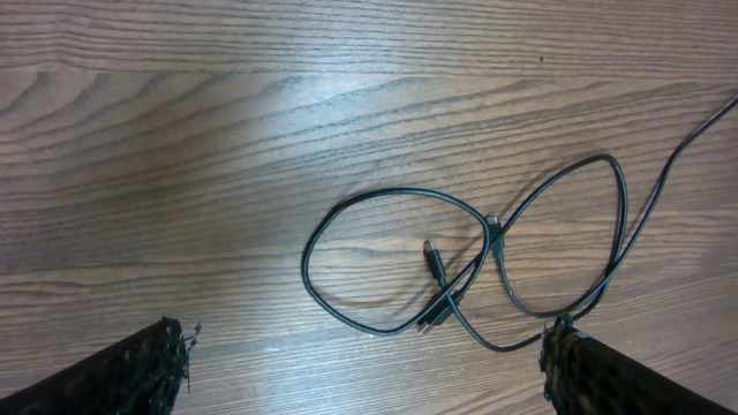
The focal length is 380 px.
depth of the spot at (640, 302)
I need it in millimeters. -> The depth is 381 mm.
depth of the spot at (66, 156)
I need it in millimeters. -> The depth is 226 mm.
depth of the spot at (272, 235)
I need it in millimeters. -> The depth is 269 mm.
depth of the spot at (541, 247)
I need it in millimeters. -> The depth is 333 mm.
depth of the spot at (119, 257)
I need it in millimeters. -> The depth is 246 mm.
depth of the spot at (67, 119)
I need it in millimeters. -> The depth is 222 mm.
